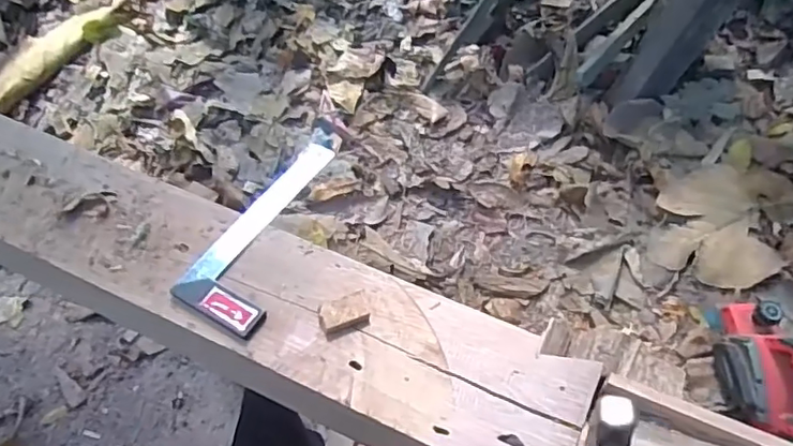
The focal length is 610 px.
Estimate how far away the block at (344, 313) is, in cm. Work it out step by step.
Edges: (319, 323), (370, 305)
Actual size ~ 6.4 cm
Apparent size = sqrt((370 - 319)**2 + (323 - 305)**2) = 54 px
Distance from the camera = focal length * actual size / apparent size = 610 * 6.4 / 54 = 72.3 cm
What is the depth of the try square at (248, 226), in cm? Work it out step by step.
Edges: (340, 137), (193, 310)
Actual size ~ 30.9 cm
Apparent size = sqrt((340 - 193)**2 + (310 - 137)**2) = 227 px
Distance from the camera = focal length * actual size / apparent size = 610 * 30.9 / 227 = 83.0 cm
